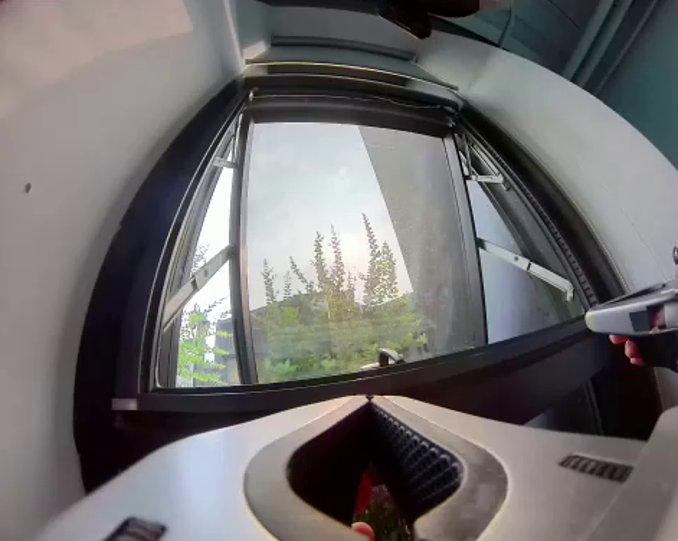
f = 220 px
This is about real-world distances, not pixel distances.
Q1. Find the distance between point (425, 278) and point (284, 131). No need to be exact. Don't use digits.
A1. sixty-one centimetres

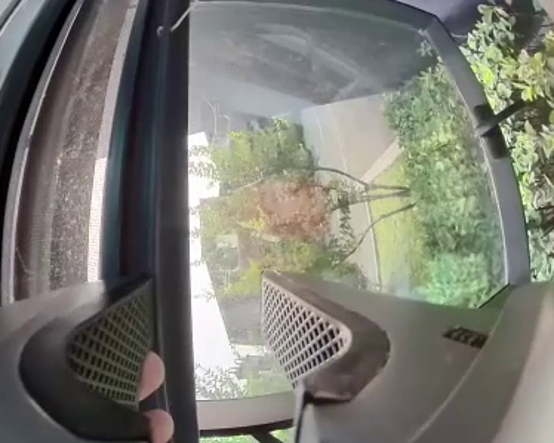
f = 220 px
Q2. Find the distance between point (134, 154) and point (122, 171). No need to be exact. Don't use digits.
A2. one centimetre

